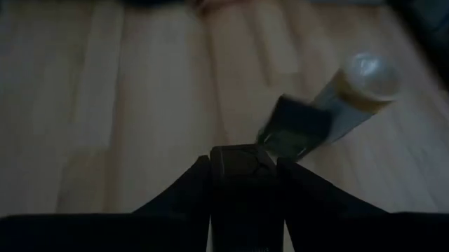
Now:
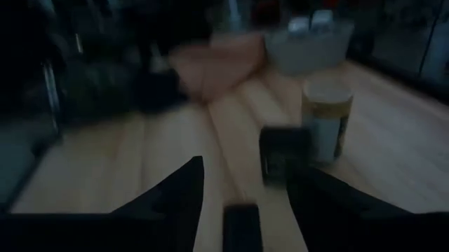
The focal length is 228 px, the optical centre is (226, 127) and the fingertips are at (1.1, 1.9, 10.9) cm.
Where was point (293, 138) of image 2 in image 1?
[312, 119]
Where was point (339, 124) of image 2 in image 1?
[363, 118]
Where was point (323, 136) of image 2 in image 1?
[340, 122]
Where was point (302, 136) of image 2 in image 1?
[322, 121]
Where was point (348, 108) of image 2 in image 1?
[383, 106]
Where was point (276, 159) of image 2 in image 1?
[283, 135]
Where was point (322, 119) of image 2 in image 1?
[349, 105]
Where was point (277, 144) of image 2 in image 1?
[292, 122]
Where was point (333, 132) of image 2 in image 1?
[352, 122]
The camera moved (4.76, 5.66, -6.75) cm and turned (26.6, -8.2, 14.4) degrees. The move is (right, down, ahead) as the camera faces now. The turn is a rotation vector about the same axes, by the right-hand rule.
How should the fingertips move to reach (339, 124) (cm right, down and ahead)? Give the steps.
Match in image 1: (363, 118)
Lens distortion: small
Without the rotation = (363, 118) rotated by (-26.6, 8.2, -14.4) degrees = (429, 187)
Shift in x = 429 - 339 = 90 px
Pixels from centre = 429 - 226 = 203 px
Depth = (focal length · move right - pixels from centre · move ahead) / shift = (228 · 4.76 - 203 · (-6.75)) / 90 = (1085.28 - (-1370.25)) / 90 = 2455.53 / 90 = 27.3 cm
Right of the camera = (x - centre x) · depth / focal length = (339 - 226) · 27.3 / 228 = 13.5 cm
Down from the camera = (y - centre y) · depth / focal length = (124 - 127) · 27.3 / 228 = -0.4 cm
Offset = (right, down, depth) - fingertips = (13.5, -0.4, 27.3) - (1.1, 1.9, 10.9) = (12.4, -2.3, 16.4) cm
Would closing now pinch that exact spot? no
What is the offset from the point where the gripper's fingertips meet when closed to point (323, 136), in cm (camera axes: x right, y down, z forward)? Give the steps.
Match in image 1: (340, 122)
Lens distortion: small
Without the rotation = (340, 122) rotated by (-26.6, 8.2, -14.4) degrees = (404, 199)
Shift in x = 404 - 323 = 81 px
Pixels from centre = 404 - 226 = 178 px
Depth = (focal length · move right - pixels from centre · move ahead) / shift = (228 · 4.76 - 178 · (-6.75)) / 81 = (1085.28 - (-1201.5)) / 81 = 2286.78 / 81 = 28.2 cm
Right of the camera = (x - centre x) · depth / focal length = (323 - 226) · 28.2 / 228 = 12.0 cm
Down from the camera = (y - centre y) · depth / focal length = (136 - 127) · 28.2 / 228 = 1.1 cm
Offset = (right, down, depth) - fingertips = (12.0, 1.1, 28.2) - (1.1, 1.9, 10.9) = (10.9, -0.8, 17.3) cm
Would closing now pinch that exact spot? no
